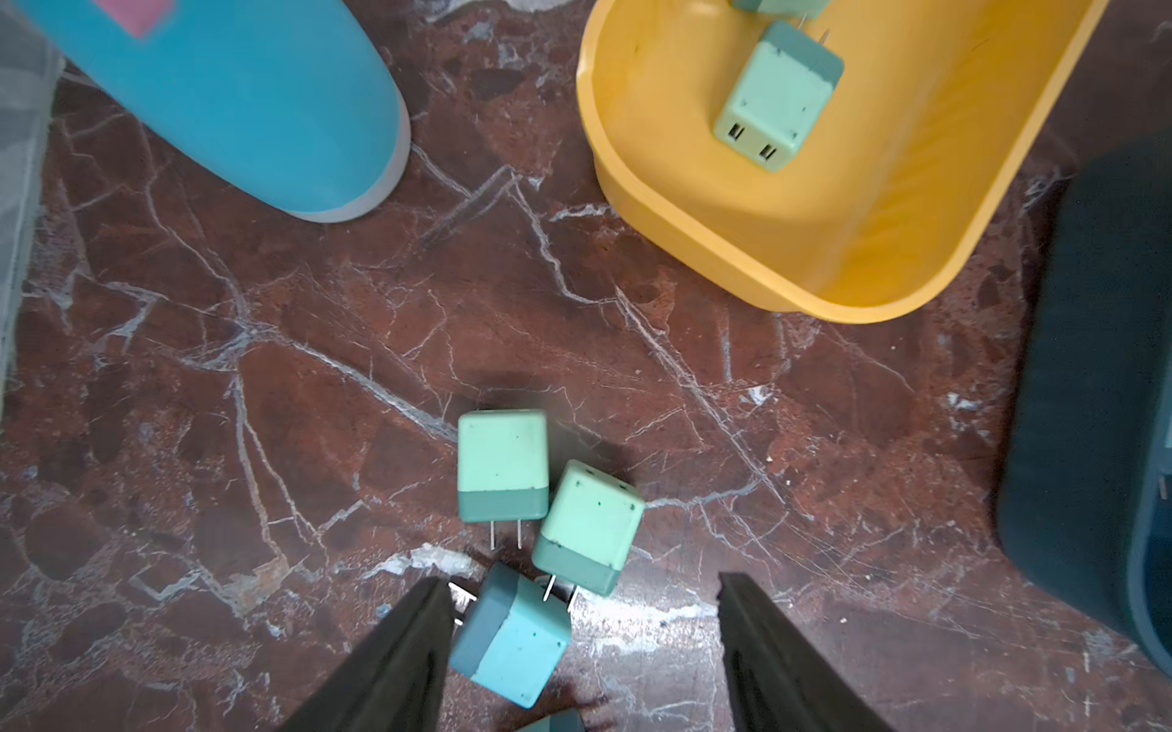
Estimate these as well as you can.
How much jaw opening does the teal plug at x=791, y=74 require?
=> 4.0 centimeters
The smooth light-blue bottle at x=262, y=85 and the yellow bin at x=844, y=237: which of them is farther from the lens?
=> the yellow bin
Estimate how far from the lens the teal plug at x=791, y=74 is.
=> 18.5 centimeters
